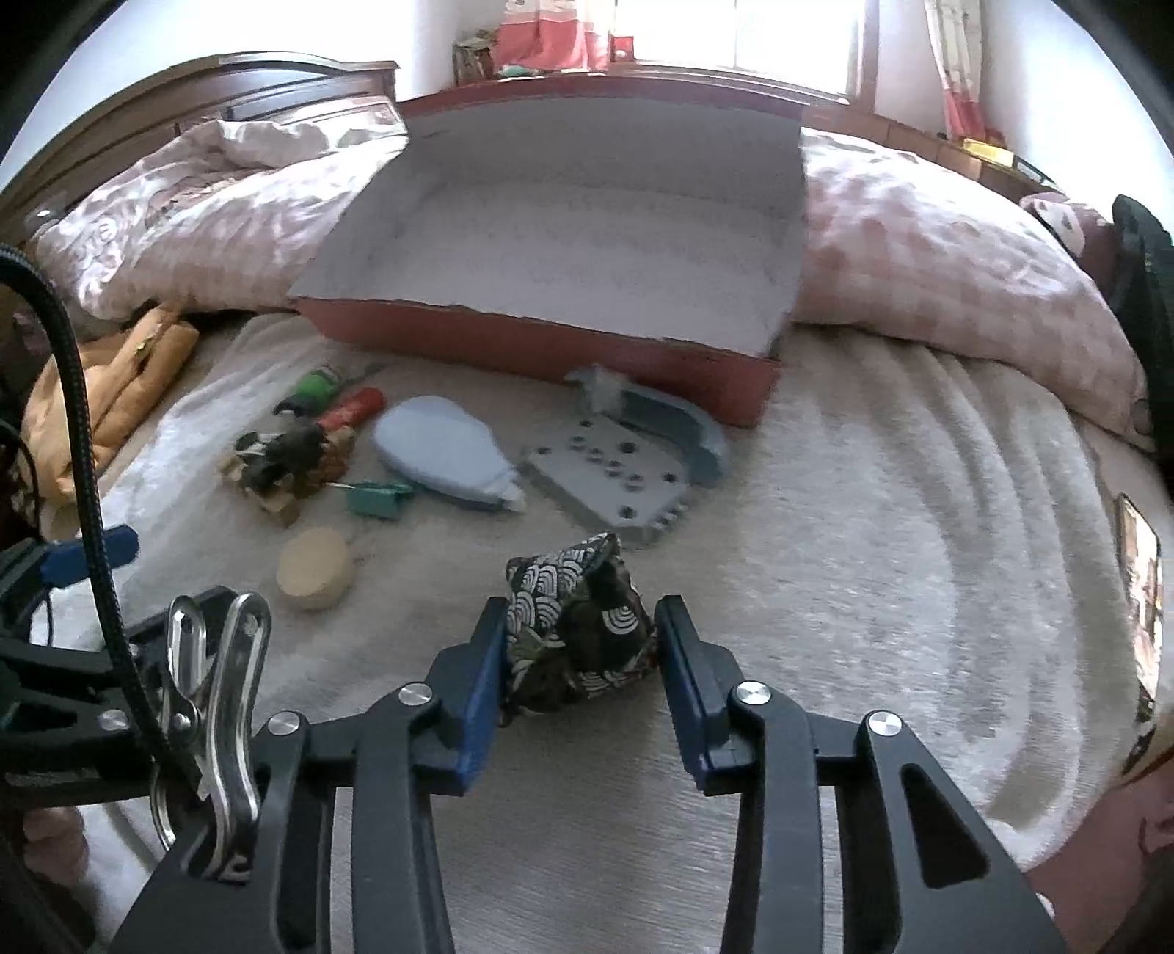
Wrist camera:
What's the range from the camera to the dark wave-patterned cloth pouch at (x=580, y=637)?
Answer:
9.8 centimetres
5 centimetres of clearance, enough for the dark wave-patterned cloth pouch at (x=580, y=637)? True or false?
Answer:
true
